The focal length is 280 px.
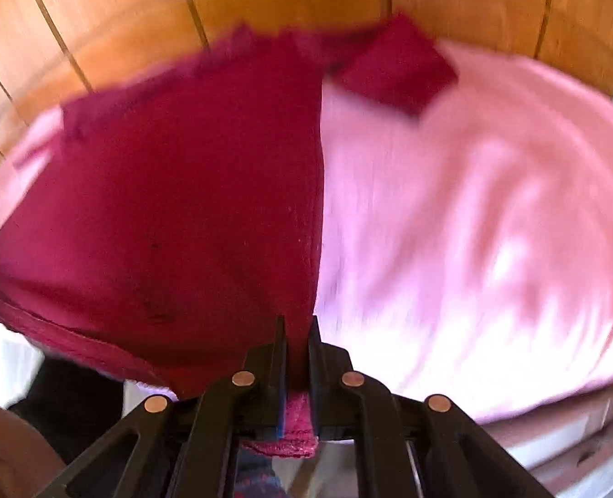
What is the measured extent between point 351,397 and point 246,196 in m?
0.151

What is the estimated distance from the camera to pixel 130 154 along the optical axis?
0.743ft

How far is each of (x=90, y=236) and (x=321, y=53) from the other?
0.318 m

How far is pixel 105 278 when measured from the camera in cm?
16.8

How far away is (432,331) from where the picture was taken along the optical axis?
0.492ft

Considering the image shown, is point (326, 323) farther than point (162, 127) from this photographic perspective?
No

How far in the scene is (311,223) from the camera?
0.567 feet

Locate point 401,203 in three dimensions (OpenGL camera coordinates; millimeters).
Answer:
(65, 31, -183)

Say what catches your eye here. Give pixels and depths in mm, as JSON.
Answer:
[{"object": "sleeve", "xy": [398, 70], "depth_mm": 258}, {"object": "bedspread", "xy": [475, 206], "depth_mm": 179}]

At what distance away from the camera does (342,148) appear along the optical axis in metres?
0.214

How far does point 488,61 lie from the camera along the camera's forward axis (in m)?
0.332

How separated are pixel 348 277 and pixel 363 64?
240 millimetres

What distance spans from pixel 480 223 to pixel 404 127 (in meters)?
0.111

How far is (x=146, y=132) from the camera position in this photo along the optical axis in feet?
0.779

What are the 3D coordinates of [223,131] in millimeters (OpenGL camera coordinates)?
(-71, 103, -221)

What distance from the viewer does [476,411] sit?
0.137 meters

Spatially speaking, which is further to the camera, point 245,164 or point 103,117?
point 103,117

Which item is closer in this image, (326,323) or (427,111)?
(326,323)
